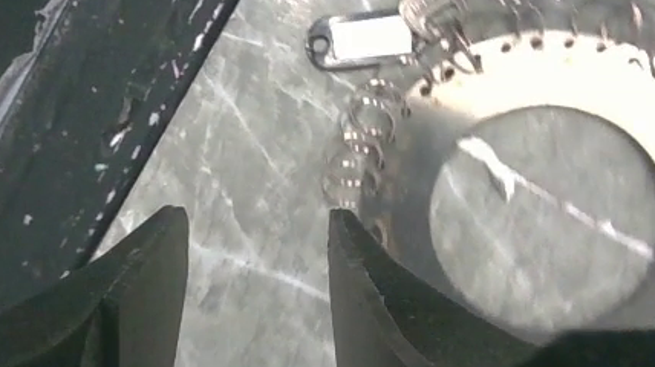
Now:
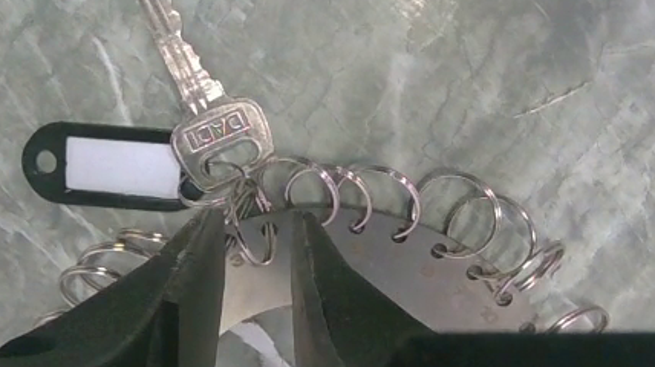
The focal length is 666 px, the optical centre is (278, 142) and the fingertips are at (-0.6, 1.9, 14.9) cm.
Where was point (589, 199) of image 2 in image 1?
out of view
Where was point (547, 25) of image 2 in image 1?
out of view
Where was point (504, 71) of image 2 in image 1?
out of view
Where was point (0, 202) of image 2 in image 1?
[291, 81]
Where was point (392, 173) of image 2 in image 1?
[553, 3]
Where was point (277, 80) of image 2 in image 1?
out of view
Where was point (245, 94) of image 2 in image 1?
out of view
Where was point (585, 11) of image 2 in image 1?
out of view
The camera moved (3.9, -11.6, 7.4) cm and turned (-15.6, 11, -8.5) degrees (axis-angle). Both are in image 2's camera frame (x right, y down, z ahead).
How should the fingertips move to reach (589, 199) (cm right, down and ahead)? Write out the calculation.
Match in image 1: out of view, so can't triangulate
Depth ≈ 17.7 cm
Right of the camera = (x − centre x) × depth / focal length = (589 − 278) × 17.7 / 666 = 8.3 cm
Down from the camera = (y − centre y) × depth / focal length = (199 − 142) × 17.7 / 666 = 1.5 cm
From the fingertips = (right, down, depth) − fingertips = (8.3, 1.5, 17.7) − (-0.6, 1.9, 14.9) = (8.9, -0.4, 2.8) cm
Between the fingers? no
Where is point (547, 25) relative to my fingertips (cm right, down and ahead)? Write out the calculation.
Match in image 1: out of view, so can't triangulate
Depth ≈ 16.6 cm
Right of the camera = (x − centre x) × depth / focal length = (547 − 278) × 16.6 / 666 = 6.7 cm
Down from the camera = (y − centre y) × depth / focal length = (25 − 142) × 16.6 / 666 = -2.9 cm
From the fingertips = (right, down, depth) − fingertips = (6.7, -2.9, 16.6) − (-0.6, 1.9, 14.9) = (7.3, -4.8, 1.7) cm
Between the fingers? no
